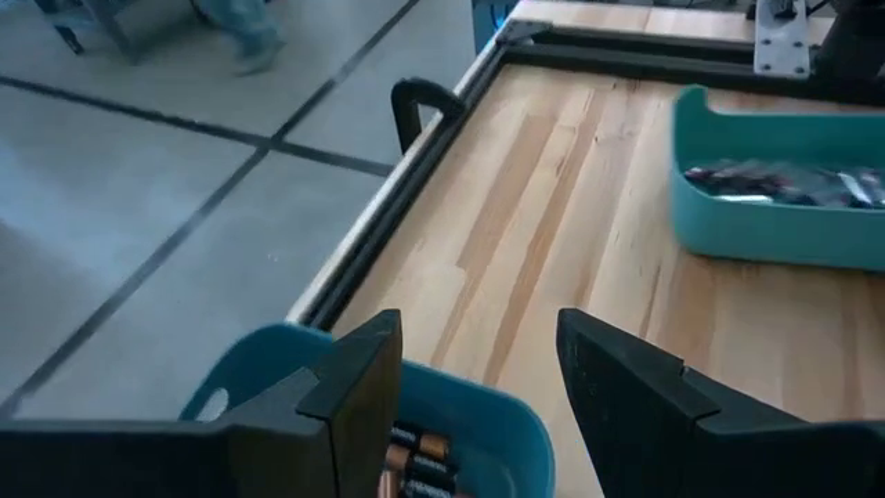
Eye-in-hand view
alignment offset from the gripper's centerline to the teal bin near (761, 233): 0.22 m right, 0.04 m down
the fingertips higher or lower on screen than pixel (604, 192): lower
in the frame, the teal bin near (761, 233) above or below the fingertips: above
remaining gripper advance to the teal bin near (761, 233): 0.22 m
